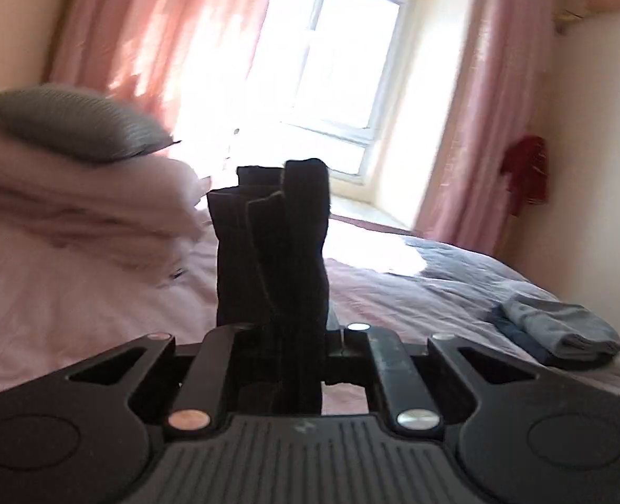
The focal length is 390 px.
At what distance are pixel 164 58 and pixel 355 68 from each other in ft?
5.229

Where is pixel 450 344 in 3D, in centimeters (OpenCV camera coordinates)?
(3.4, 2.3, 8.9)

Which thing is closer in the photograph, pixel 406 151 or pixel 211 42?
pixel 211 42

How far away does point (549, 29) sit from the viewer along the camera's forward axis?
1940 mm

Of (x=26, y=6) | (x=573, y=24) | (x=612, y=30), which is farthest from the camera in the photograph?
(x=573, y=24)

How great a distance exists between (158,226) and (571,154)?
7.905 ft

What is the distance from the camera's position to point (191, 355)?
0.088 m

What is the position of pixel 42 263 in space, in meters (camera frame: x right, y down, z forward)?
(-0.466, 0.033, 0.564)

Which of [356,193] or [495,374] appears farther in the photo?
[356,193]

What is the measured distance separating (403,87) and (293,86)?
34.70 inches

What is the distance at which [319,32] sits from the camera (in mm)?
2516

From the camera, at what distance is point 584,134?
1897 mm

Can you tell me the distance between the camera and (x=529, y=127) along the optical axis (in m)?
2.180

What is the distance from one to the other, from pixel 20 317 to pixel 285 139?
2589mm

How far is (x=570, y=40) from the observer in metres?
1.938

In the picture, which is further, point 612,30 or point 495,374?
point 612,30

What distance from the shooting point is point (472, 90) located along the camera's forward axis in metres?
2.040

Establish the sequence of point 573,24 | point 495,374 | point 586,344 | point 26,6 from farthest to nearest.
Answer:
1. point 573,24
2. point 26,6
3. point 586,344
4. point 495,374

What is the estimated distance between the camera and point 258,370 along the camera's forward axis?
3.90 inches

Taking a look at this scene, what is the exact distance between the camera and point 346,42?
2.608 metres

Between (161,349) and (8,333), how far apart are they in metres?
0.474

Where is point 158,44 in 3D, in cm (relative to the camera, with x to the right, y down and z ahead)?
(-74.1, -98.9, 158.7)

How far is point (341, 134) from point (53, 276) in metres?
2.610
